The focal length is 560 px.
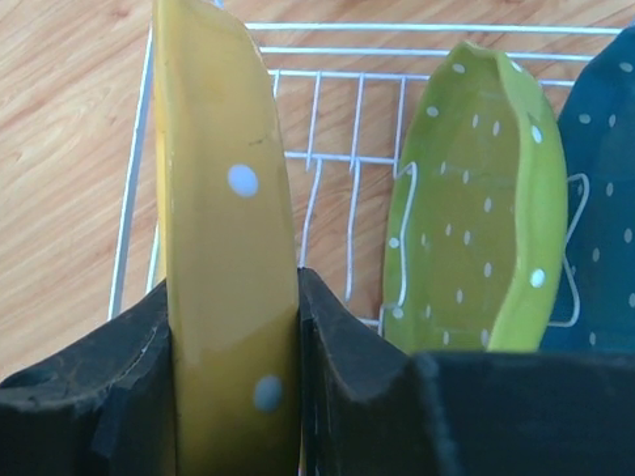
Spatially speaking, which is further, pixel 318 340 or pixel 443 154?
pixel 443 154

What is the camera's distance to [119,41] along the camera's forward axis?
1.484 feet

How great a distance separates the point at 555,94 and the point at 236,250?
0.36 metres

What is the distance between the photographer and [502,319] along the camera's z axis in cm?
21.6

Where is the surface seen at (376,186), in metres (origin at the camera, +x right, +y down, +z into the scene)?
(0.042, -0.038, 0.411)

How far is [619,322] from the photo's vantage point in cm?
28.9

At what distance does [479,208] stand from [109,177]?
29.6 cm

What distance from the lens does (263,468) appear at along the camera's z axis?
0.10 metres

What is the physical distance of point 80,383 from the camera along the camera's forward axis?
0.230 ft

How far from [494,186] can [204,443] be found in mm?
204

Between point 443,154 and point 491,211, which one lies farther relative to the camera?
point 443,154

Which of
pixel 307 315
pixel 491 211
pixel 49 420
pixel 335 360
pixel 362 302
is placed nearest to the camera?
pixel 49 420

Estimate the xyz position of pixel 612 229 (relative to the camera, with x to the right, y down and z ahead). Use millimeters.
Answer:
(152, -5, 305)

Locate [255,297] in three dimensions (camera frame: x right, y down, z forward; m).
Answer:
(-0.011, 0.011, 0.103)

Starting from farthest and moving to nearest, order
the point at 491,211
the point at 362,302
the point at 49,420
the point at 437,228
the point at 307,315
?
the point at 362,302 → the point at 437,228 → the point at 491,211 → the point at 307,315 → the point at 49,420

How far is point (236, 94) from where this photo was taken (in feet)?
0.36

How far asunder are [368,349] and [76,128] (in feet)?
1.41

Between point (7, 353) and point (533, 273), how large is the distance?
1.325ft

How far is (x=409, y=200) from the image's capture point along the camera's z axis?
0.37 metres

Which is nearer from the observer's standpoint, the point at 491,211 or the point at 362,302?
the point at 491,211

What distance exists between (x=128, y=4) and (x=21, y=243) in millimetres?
221

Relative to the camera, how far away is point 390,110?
0.42 metres

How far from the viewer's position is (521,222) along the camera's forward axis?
210mm
